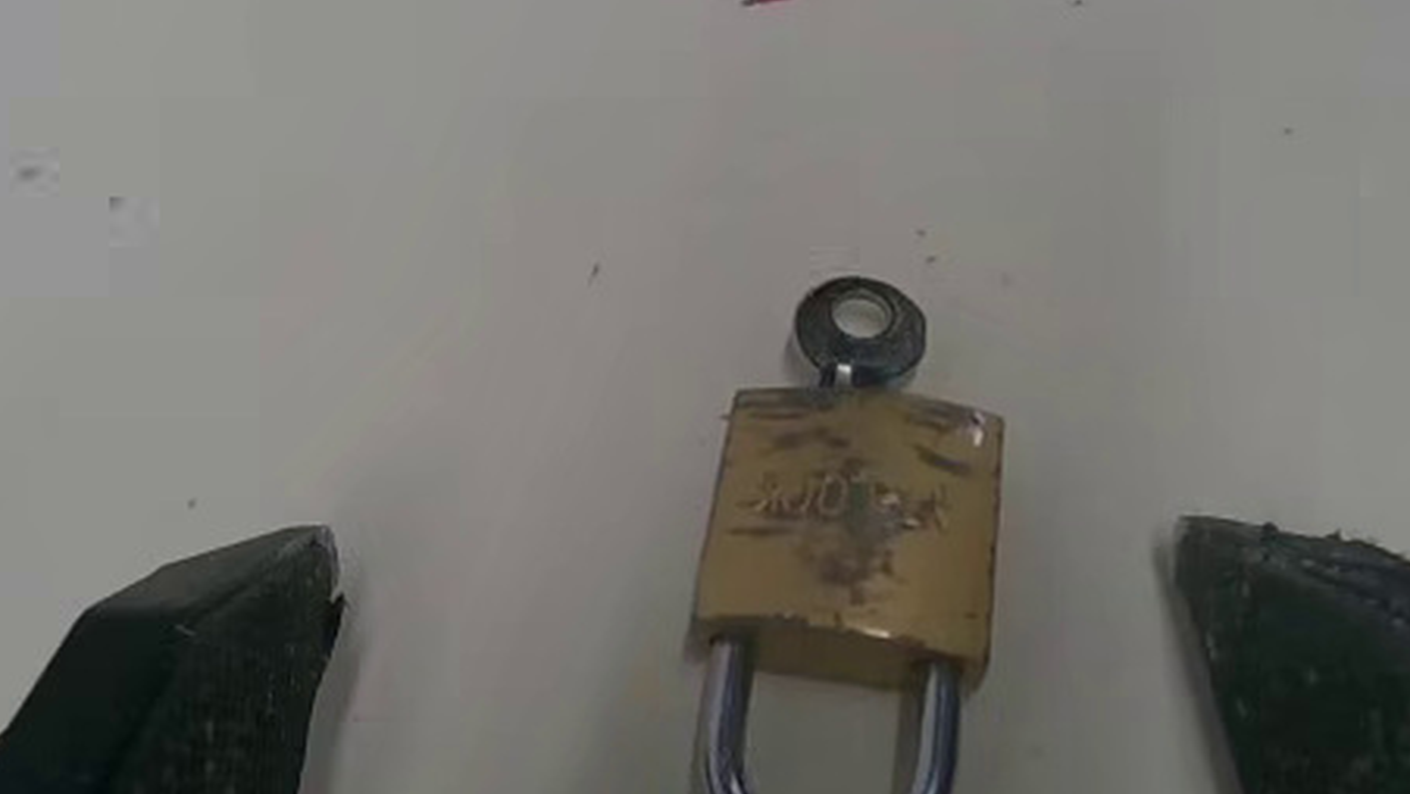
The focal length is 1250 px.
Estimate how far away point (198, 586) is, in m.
0.082
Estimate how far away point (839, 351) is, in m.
0.110
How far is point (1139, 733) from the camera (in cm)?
9.8
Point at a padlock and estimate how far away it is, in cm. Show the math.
Location: (851, 542)
Endpoints: (701, 571), (994, 596)
Span in pixels = sqrt((994 - 701)**2 + (596 - 571)**2) = 294 px
True span ~ 2.3 cm
Distance = focal length * true span / span in pixels = 1250 * 2.3 / 294 = 9.8 cm
